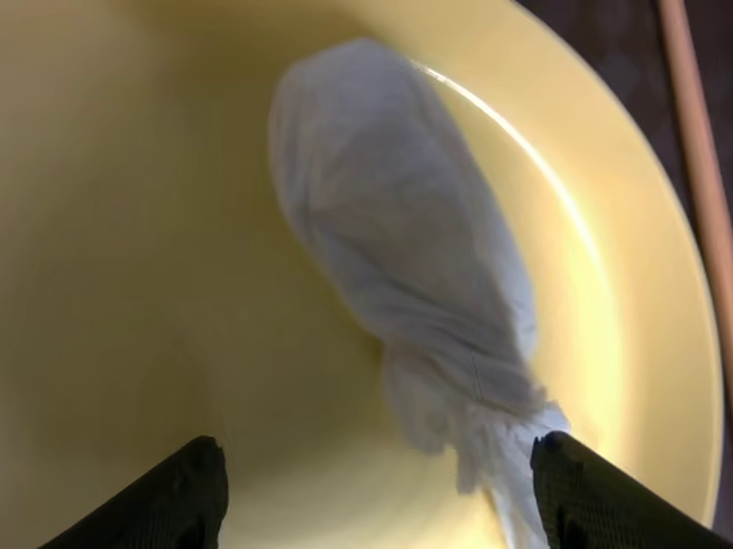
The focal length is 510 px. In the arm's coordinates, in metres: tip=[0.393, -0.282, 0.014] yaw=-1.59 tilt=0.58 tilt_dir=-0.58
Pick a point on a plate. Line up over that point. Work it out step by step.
Plate: pixel (113, 320)
Spot straight below the gripper: (347, 439)
Error right in the image ≈ -0.047 m
Error up in the image ≈ 0.026 m
Image right, in the arm's axes = (cos(yaw), sin(yaw)) = (cos(-1.59), sin(-1.59)) = (-0.019, -1.000)
Image up, in the arm's axes = (-sin(yaw), cos(yaw)) = (1.000, -0.019)
Move = error right * image right + error up * image up = -0.047 * (-0.019, -1.000) + 0.026 * (1.000, -0.019) = (0.027, 0.047) m
Goal = tip + move = (0.393, -0.282) + (0.027, 0.047) = (0.420, -0.235) m
Length of the move = sqrt(0.027^2 + 0.047^2) = 0.054 m
Lined up before moving (within 0.02 m)? 0.054 >= 0.02, so no
